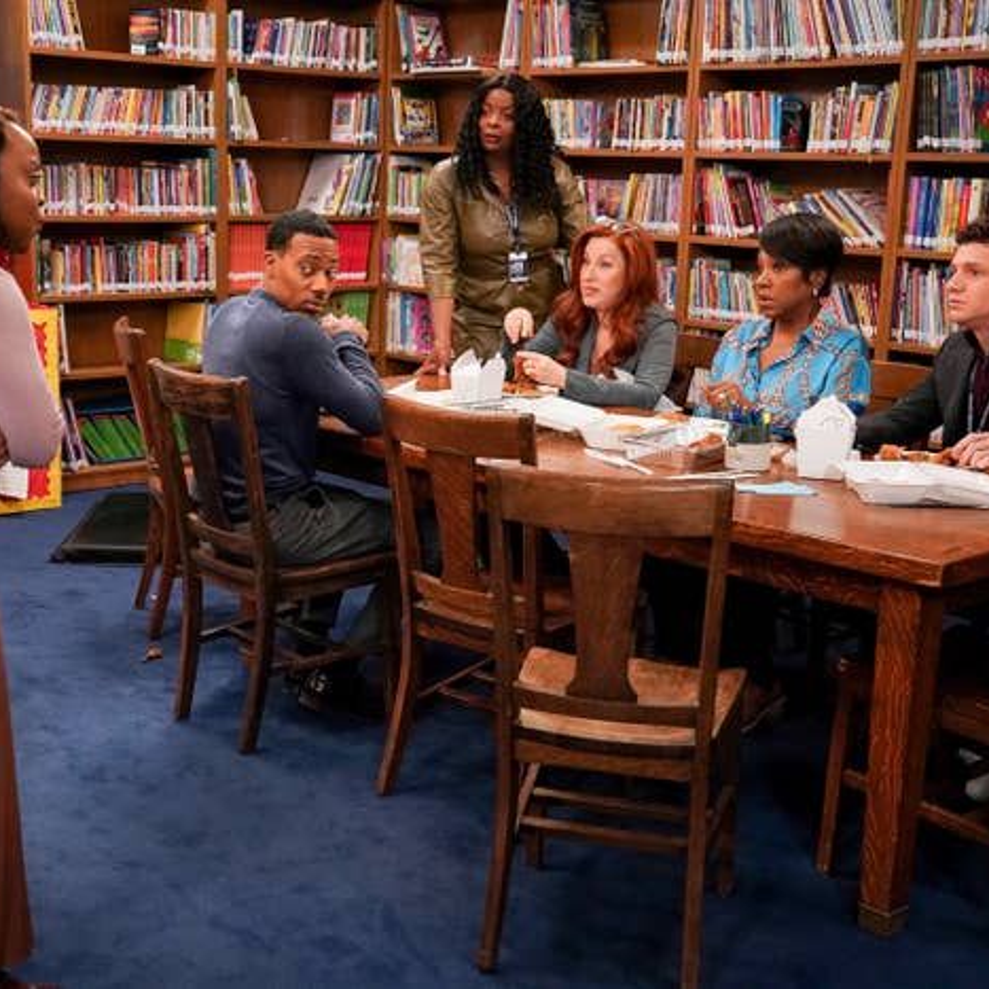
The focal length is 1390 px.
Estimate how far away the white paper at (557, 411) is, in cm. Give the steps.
Opposite edges: (506, 400), (607, 415)
Physical size ≈ 24.9 cm
Apparent size = sqrt((607 - 506)^2 + (415 - 400)^2) = 102 px
Distance from the camera = focal length * physical size / apparent size = 1390 * 24.9 / 102 = 339.3 cm
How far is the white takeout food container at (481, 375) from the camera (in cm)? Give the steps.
Opposite edges: (449, 376), (506, 376)
Physical size ≈ 14.1 cm
Apparent size = 506 - 449 = 57 px
Distance from the camera = focal length * physical size / apparent size = 1390 * 14.1 / 57 = 343.8 cm
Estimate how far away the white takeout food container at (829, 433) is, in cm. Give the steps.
Opposite edges: (826, 396), (826, 480)
Physical size ≈ 17.4 cm
Apparent size = 480 - 396 = 84 px
Distance from the camera = focal length * physical size / apparent size = 1390 * 17.4 / 84 = 287.9 cm
